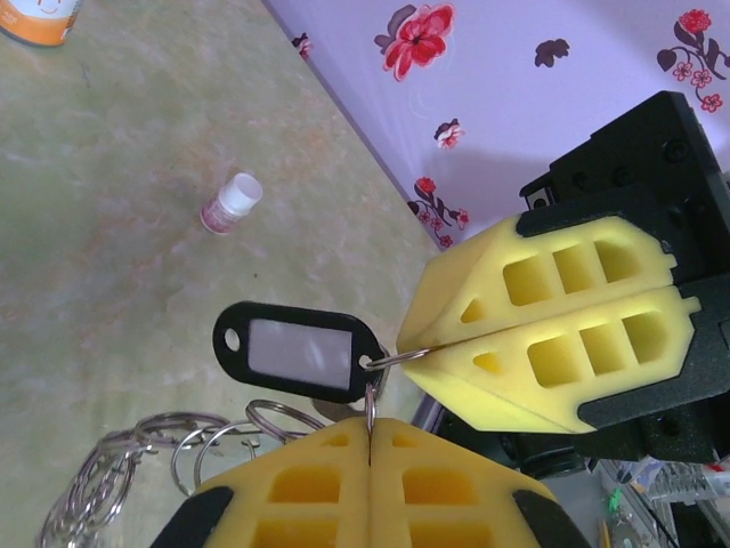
So how long's the tiny white-capped vial seen at 230,202? [m] Reply in plain English. -> I'd guess 0.057 m.
Give your best guess for how wide the tiny white-capped vial seen at 230,202 is. [m] Reply in plain English. -> Around 0.026 m, I'd say.
